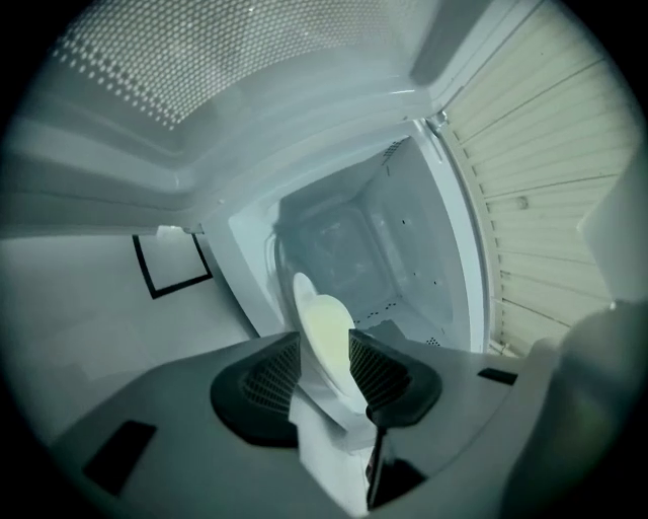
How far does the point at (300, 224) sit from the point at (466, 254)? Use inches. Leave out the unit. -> 13.1
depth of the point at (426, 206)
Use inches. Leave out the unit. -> 5.7
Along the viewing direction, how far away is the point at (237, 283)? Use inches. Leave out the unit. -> 4.8
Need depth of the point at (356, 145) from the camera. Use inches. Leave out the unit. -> 4.3
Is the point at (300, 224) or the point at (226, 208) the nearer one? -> point at (226, 208)
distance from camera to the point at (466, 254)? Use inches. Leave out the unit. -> 4.9
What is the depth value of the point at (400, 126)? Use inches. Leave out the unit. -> 3.9
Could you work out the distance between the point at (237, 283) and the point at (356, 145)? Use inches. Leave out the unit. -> 6.1
